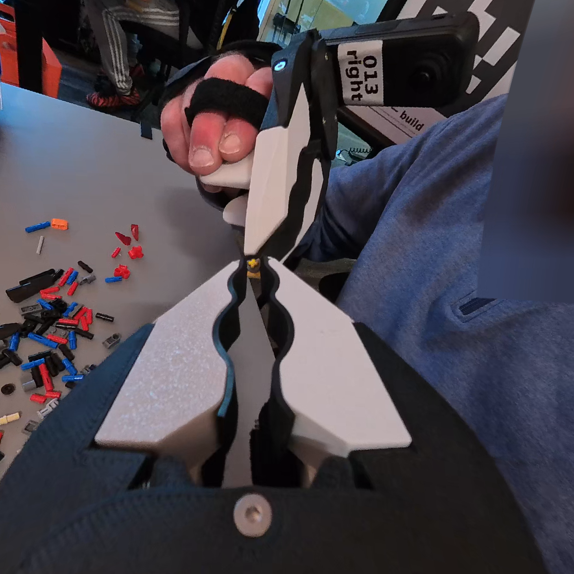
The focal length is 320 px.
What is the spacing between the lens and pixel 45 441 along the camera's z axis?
0.058 meters

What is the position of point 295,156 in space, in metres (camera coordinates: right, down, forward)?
(0.003, -0.068, 0.167)

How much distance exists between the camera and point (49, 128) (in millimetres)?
407

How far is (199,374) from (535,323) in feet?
0.929

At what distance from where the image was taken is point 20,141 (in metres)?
0.368

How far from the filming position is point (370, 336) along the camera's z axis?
0.093 metres

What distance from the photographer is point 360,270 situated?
15.30 inches

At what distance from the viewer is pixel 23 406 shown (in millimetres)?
216

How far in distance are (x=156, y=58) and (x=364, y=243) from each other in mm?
1934

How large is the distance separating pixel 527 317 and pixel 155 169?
0.484 m

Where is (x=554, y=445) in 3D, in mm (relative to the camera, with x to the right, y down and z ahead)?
(179, 108, 233)

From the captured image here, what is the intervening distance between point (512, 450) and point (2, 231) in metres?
0.480

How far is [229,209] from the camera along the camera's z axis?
0.204 m

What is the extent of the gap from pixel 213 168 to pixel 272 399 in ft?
0.466

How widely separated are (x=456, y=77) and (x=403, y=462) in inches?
8.47

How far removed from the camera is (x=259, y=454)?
28.4 centimetres

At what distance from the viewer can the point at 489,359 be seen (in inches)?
10.95

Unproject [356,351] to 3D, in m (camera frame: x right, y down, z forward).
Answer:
(0.018, 0.017, 0.086)
